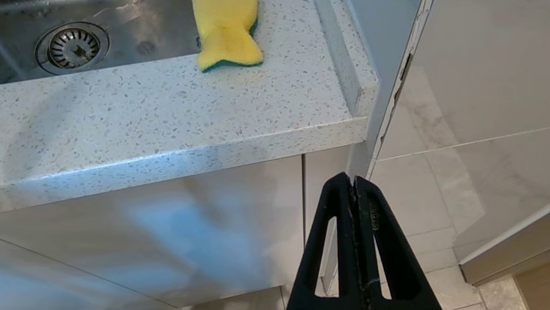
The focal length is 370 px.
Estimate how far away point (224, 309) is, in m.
1.012
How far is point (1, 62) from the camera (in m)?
0.628
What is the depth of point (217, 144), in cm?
28.5
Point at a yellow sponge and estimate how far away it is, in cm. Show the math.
Pixel: (226, 29)
Edge pixels: (198, 33), (252, 29)
Size in pixels = sqrt((252 - 198)**2 + (33 - 29)**2) = 54 px
Actual size ~ 4.9 cm
Depth = focal length * actual size / size in pixels = 370 * 4.9 / 54 = 33.6 cm
